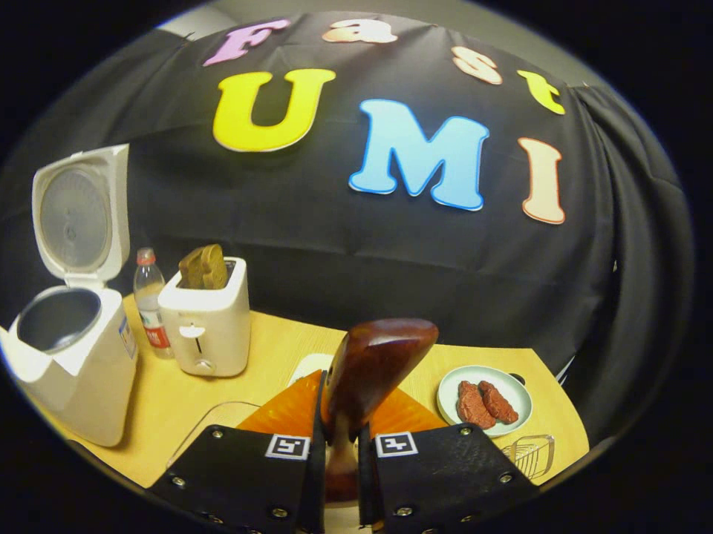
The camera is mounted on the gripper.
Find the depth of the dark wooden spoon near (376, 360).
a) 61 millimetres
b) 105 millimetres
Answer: a
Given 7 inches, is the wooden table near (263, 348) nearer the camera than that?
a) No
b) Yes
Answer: a
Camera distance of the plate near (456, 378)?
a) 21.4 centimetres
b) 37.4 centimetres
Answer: b
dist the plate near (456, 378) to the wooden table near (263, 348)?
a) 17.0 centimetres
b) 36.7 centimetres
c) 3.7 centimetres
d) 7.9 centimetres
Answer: b
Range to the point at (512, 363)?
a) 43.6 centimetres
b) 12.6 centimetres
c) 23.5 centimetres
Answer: a
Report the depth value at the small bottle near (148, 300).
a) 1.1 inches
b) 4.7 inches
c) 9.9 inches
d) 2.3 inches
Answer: c
